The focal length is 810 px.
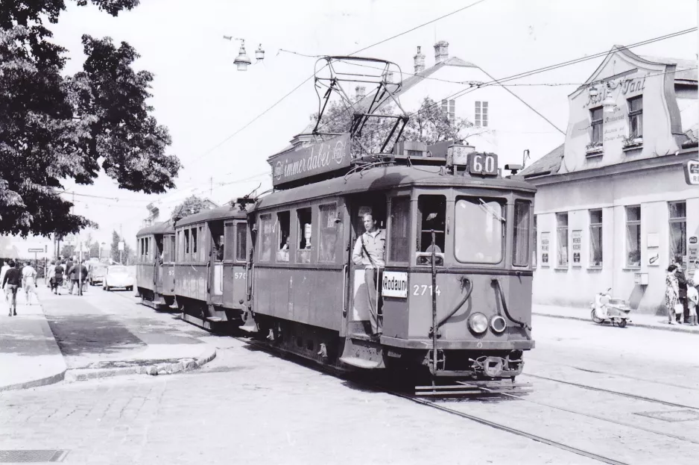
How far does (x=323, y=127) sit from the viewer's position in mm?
34844

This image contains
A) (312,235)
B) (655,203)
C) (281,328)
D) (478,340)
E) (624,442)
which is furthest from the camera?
(655,203)

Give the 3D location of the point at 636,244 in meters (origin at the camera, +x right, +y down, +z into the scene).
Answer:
(9.58, 0.40, 26.97)

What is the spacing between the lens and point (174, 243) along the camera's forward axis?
25.2m

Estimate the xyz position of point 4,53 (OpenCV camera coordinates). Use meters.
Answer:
(-5.17, -2.69, 12.15)

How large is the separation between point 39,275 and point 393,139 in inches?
1962

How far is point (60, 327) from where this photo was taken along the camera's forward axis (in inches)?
831

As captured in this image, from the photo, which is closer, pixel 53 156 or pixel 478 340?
pixel 478 340

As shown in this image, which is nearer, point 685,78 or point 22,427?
point 22,427

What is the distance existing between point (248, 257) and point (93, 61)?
15.9 ft

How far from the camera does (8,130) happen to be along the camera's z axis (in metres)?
12.4

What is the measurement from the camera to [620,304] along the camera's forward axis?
2305 centimetres

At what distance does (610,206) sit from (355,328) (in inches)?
762

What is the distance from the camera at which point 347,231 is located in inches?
440

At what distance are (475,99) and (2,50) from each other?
36.0 meters

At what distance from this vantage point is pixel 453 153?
1025cm

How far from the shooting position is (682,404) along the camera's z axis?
386 inches

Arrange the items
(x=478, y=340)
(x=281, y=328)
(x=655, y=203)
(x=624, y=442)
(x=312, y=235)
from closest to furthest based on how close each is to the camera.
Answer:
(x=624, y=442)
(x=478, y=340)
(x=312, y=235)
(x=281, y=328)
(x=655, y=203)

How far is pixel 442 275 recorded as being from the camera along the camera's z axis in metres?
9.93

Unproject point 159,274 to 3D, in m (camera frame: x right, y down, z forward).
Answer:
(-6.68, 1.47, 28.48)

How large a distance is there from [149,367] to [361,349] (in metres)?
3.78

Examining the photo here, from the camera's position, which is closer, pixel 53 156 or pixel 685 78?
pixel 53 156

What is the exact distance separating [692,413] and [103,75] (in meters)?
10.3
